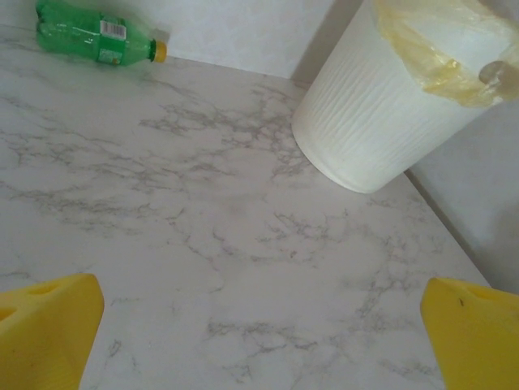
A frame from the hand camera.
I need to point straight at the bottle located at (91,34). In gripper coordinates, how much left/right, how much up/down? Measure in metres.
Left 0.22 metres, up 0.05 metres

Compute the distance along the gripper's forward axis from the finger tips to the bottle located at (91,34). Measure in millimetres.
378 millimetres

